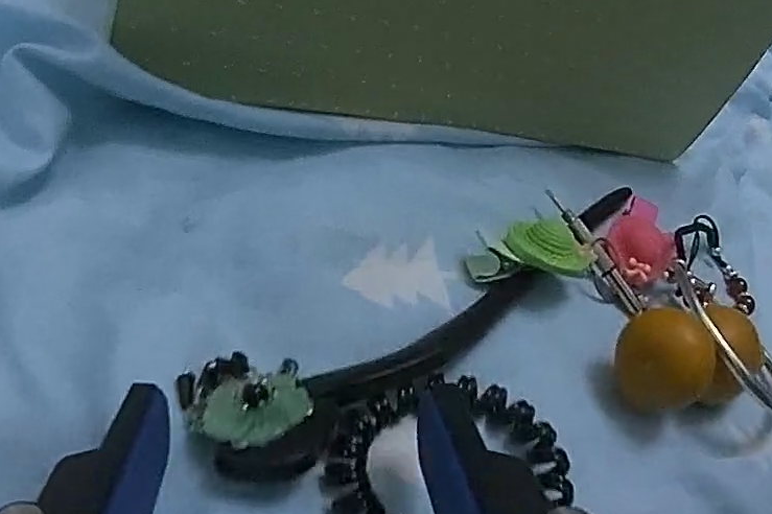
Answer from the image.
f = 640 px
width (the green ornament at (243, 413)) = 2.1 cm.
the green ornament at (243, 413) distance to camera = 12.2 cm.
